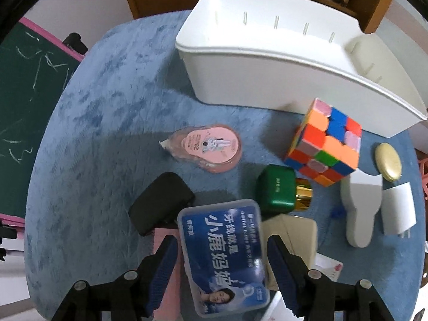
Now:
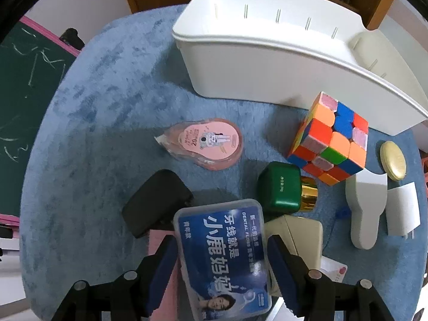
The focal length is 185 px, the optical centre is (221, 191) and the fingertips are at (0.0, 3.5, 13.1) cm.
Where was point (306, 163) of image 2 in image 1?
[302, 165]
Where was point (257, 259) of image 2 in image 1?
[255, 255]
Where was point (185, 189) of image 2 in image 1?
[188, 190]
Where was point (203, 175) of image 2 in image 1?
[204, 177]
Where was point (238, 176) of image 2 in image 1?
[238, 178]
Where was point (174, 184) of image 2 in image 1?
[178, 186]
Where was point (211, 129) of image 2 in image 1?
[212, 134]
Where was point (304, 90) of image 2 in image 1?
[300, 96]
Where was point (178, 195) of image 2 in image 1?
[181, 196]
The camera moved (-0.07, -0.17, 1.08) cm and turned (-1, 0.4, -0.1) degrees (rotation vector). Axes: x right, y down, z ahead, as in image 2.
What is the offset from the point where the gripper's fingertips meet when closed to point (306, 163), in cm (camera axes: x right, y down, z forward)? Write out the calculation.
Match in image 1: (302, 165)
Lens distortion: small
Without the rotation = (302, 165) rotated by (1, -0.4, 0.1) degrees = (301, 162)
Disparity in x = 301 - 306 = -5 px, too small to triangulate
Estimated depth ~ 14.7 cm
Right of the camera ~ 7.5 cm
Down from the camera ~ -2.5 cm
From the fingertips = (right, down, depth) - fingertips = (7.5, -2.5, 14.7) - (0.0, 3.5, 13.1) = (7.5, -6.0, 1.6) cm
If I closed now, would that point be between the fingertips? no
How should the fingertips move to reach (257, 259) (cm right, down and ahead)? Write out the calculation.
Match in image 1: (255, 255)
Lens distortion: small
Without the rotation = (255, 255) rotated by (1, -0.4, 0.1) degrees = (253, 251)
Disparity in y = 251 - 259 = -8 px, too small to triangulate
Estimated depth ~ 11.2 cm
Right of the camera ~ 2.4 cm
Down from the camera ~ 4.4 cm
From the fingertips = (right, down, depth) - fingertips = (2.4, 4.4, 11.2) - (0.0, 3.5, 13.1) = (2.4, 0.9, -1.9) cm
If I closed now, would that point be between the fingertips? maybe
